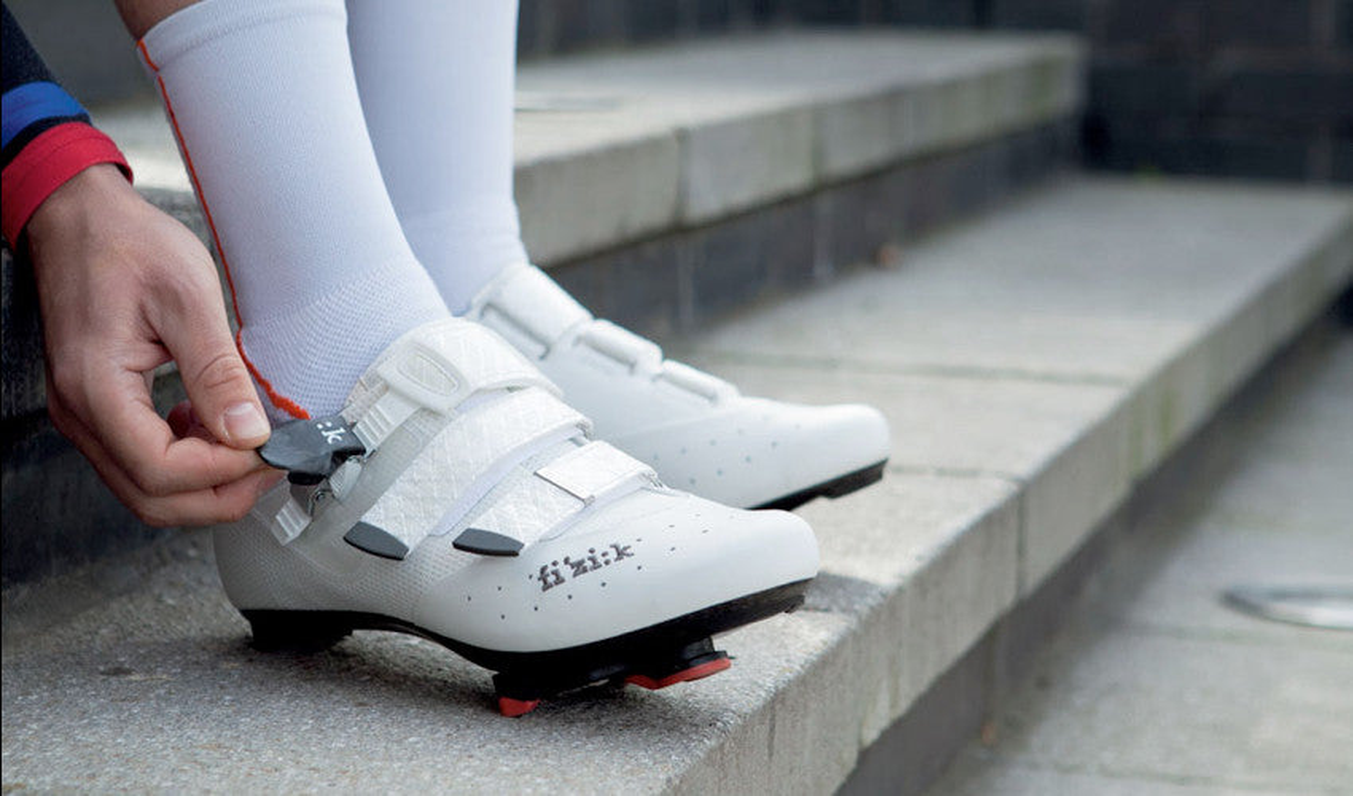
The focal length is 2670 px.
> Estimate the distance between the camera and the white cycling shoe at (497,530). I need it in metres. Reply in plain English.
Looking through the camera, the white cycling shoe at (497,530) is about 1.22 m away.
> what is distance of the white shoe strap loop at (470,462) to the camera
I need it in metres. Reply in plain English.
Seen from the camera, the white shoe strap loop at (470,462) lies at a depth of 1.23 m.
